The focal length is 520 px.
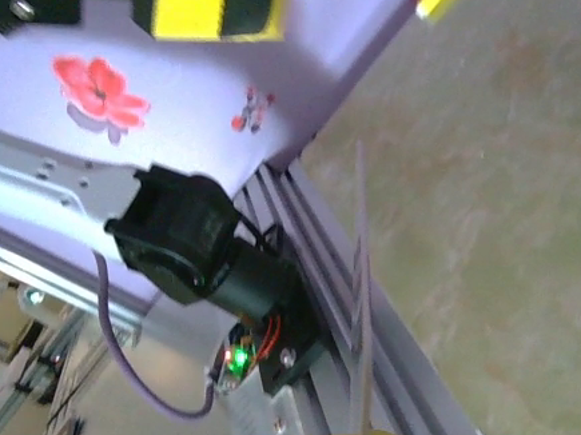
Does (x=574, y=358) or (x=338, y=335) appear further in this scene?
(x=338, y=335)

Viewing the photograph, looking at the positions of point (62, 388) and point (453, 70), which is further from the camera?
point (62, 388)

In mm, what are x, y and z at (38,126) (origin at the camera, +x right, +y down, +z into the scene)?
(-311, -112, 690)

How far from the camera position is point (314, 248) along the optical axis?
19.30 inches

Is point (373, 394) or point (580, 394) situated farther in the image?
point (373, 394)

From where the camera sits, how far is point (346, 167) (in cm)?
52.2

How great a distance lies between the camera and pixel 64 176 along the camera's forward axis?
0.397 meters

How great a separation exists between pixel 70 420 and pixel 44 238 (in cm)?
26.1

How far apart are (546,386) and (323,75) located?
57.7 centimetres

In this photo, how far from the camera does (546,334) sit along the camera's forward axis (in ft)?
0.764

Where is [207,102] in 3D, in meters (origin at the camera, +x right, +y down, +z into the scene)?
(-0.106, -0.151, 0.712)

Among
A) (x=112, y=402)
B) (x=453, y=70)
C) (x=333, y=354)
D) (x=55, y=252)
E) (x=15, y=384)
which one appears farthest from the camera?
(x=15, y=384)

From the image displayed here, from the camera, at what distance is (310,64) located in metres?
0.715

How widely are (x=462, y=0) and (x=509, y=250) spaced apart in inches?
13.37

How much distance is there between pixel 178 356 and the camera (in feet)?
1.961

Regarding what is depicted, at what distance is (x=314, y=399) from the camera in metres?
0.357

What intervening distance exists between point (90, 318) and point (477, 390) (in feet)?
3.213

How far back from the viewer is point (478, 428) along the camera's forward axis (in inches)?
9.21

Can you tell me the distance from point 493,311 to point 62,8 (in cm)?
23.2

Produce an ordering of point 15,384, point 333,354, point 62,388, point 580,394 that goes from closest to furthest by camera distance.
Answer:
1. point 580,394
2. point 333,354
3. point 62,388
4. point 15,384

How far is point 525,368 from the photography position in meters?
0.232

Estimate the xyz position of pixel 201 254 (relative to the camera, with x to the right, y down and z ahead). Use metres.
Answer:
(-0.065, 0.028, 0.393)

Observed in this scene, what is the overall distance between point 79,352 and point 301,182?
0.643m
